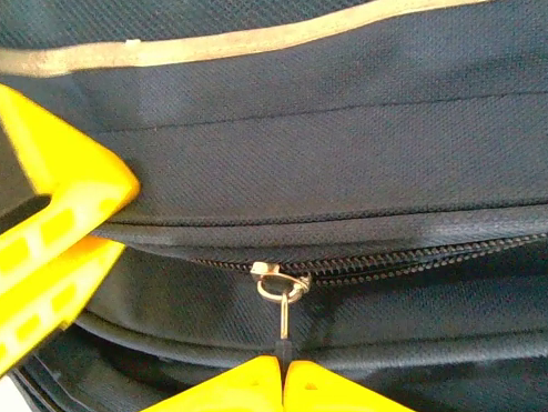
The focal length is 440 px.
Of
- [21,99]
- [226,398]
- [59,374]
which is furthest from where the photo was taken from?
[59,374]

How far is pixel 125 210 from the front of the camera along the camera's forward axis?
0.377 feet

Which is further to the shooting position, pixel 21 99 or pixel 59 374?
pixel 59 374

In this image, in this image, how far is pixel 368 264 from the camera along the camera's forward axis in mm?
102

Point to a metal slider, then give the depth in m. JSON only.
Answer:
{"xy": [278, 278], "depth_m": 0.107}

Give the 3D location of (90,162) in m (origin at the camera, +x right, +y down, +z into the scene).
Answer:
(-0.044, -0.010, 0.105)

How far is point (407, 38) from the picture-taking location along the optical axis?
11.2cm

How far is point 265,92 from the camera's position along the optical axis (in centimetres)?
12.4

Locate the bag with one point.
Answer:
(369,159)

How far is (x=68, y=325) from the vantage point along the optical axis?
13.1cm

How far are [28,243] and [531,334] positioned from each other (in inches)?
4.54

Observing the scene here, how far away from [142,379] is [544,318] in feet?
0.377

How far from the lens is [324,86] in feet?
0.395

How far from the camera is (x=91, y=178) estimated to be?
10.1cm

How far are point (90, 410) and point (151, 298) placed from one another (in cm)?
4.1

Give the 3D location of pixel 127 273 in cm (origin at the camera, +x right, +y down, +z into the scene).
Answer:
(-4.6, 2.1, 13.6)

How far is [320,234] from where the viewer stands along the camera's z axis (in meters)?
0.098

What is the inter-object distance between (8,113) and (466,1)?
0.113 meters

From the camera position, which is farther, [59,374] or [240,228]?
[59,374]
